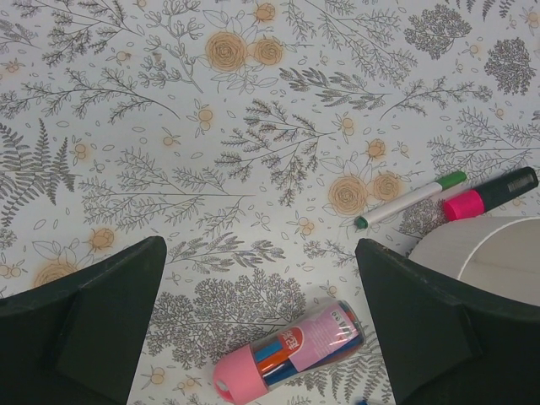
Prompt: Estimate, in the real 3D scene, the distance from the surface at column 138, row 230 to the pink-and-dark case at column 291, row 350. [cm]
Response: ~17.1 centimetres

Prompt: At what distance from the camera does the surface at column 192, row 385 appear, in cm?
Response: ~30.3 centimetres

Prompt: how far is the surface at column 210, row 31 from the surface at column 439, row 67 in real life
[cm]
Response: ~23.6 centimetres

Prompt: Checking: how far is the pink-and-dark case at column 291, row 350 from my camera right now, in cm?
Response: ~27.4 centimetres

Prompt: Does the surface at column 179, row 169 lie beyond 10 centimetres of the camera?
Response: yes

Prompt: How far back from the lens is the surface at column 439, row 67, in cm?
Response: ~34.1 centimetres

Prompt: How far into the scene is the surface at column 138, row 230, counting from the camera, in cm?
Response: ~30.2 centimetres

